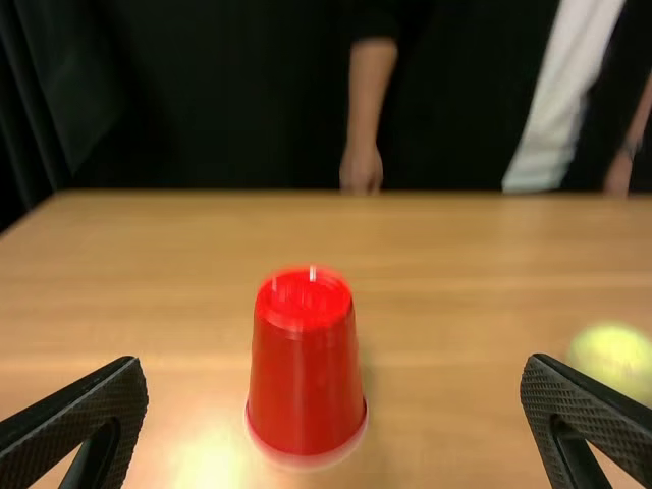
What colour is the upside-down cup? Bright red
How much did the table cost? Can't tell from the photo
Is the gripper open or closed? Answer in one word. Open
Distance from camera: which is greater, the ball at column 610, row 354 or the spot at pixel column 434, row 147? The spot at pixel column 434, row 147
